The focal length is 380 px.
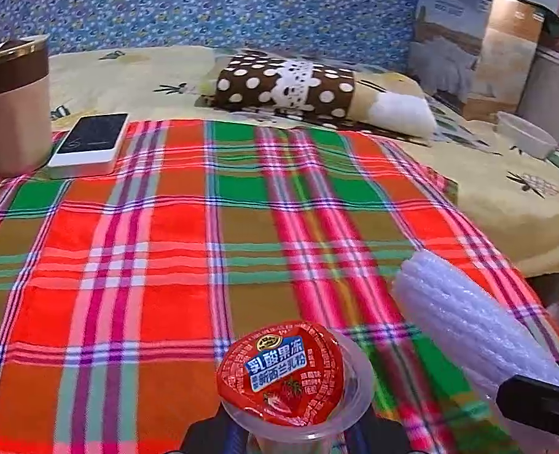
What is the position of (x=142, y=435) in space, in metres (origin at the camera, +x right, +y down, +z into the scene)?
(-0.064, 0.091, 0.144)

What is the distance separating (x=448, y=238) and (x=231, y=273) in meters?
0.19

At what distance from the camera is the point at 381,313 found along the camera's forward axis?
22.9 centimetres

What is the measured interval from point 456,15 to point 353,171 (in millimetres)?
1109

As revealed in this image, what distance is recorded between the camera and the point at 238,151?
0.38 metres

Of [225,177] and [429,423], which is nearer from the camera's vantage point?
[429,423]

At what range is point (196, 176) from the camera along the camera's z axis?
330 mm

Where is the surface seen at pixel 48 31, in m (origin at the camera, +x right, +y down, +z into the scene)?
(-0.835, -0.755, 1.060)

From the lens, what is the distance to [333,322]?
0.22 m

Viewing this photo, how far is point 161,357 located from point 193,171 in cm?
19.6

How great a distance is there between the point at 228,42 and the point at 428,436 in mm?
1403

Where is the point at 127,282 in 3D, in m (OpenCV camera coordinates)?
(-0.095, 0.032, 0.221)

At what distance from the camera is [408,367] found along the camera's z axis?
198mm

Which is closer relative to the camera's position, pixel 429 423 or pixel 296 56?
pixel 429 423

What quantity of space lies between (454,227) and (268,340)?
269 millimetres

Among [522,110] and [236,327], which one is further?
[522,110]

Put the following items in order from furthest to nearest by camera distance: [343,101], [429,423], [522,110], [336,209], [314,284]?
[522,110], [343,101], [336,209], [314,284], [429,423]

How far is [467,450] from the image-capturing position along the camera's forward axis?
153 millimetres

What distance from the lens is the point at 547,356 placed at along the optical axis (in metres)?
0.12

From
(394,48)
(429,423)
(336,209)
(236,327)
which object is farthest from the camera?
(394,48)

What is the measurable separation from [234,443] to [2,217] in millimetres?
288

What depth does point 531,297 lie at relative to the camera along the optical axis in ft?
0.86

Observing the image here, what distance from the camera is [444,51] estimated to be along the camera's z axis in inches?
46.82
